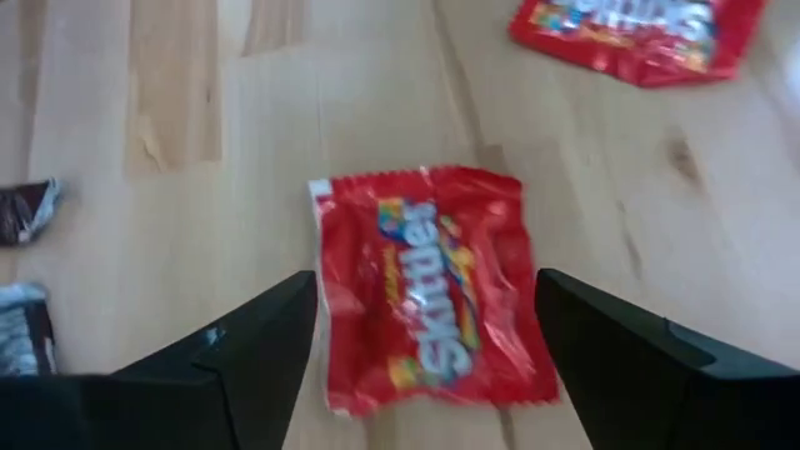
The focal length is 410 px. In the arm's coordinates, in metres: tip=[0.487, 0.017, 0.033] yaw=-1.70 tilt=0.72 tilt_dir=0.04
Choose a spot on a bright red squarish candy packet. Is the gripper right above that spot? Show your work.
Bright red squarish candy packet: at (425, 294)
Where the gripper would land: (443, 308)
Error right in the picture ≈ -0.007 m
Error up in the picture ≈ 0.005 m
Picture right, in the arm's axes = (cos(yaw), sin(yaw)) = (cos(-1.70), sin(-1.70)) = (-0.129, -0.992)
Picture up, in the arm's axes = (-sin(yaw), cos(yaw)) = (0.992, -0.129)
Move = error right × picture right + error up × picture up = -0.007 × (-0.129, -0.992) + 0.005 × (0.992, -0.129) = (0.006, 0.006) m
Goal = tip + move = (0.487, 0.017) + (0.006, 0.006) = (0.493, 0.023) m
Distance to move = √(0.006² + 0.006²) = 0.008 m
Lined up (within 0.02 m)? 0.008 < 0.02, so yes
